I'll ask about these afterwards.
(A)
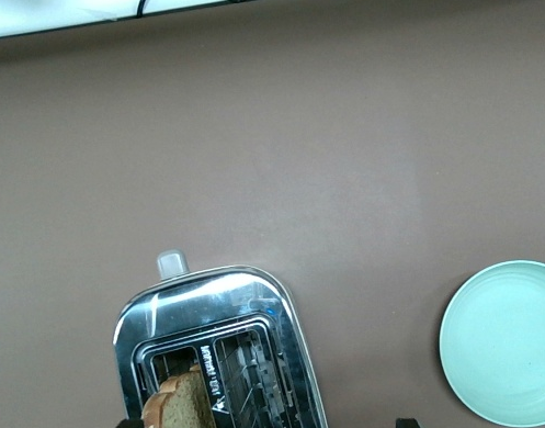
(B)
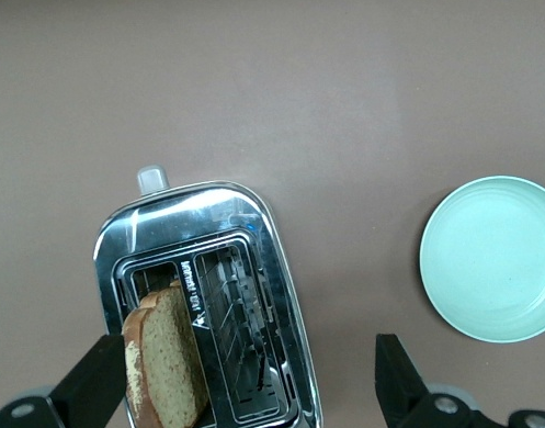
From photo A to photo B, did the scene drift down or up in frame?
up

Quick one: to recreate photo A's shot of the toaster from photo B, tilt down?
no

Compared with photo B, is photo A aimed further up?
yes

